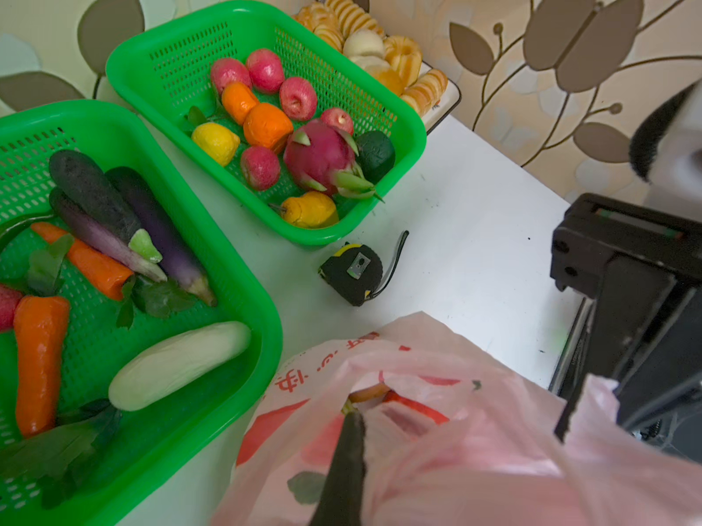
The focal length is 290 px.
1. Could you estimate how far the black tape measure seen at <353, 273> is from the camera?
37.2 cm
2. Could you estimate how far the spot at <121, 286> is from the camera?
33.4 cm
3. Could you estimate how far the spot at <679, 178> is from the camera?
8.3 cm
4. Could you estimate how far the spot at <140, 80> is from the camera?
39.6 cm
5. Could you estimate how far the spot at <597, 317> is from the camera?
11.1 cm
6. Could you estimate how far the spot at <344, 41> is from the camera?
56.4 cm
